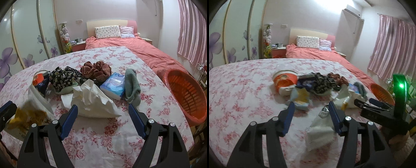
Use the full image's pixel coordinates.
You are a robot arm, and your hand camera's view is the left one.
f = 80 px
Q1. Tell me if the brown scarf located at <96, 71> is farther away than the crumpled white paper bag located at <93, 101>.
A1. yes

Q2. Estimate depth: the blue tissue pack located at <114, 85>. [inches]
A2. Somewhere near 7.2 inches.

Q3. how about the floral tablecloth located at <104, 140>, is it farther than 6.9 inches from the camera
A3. no

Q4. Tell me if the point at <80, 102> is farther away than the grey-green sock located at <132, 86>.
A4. no

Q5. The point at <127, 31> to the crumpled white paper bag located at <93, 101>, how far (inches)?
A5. Looks like 94.8 inches.

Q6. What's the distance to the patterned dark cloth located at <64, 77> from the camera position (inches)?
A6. I'd estimate 7.2 inches.

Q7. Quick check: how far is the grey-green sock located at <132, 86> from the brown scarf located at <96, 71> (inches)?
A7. My estimate is 4.2 inches.

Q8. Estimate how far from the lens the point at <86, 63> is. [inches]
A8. Its depth is about 9.6 inches.

